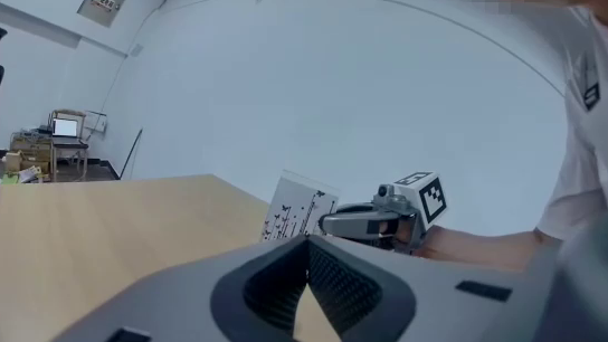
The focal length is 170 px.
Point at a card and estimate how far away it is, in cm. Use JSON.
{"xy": [296, 208], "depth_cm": 20.6}
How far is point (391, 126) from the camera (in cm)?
71.2
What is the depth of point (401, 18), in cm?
69.1
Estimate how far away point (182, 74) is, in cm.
101.7
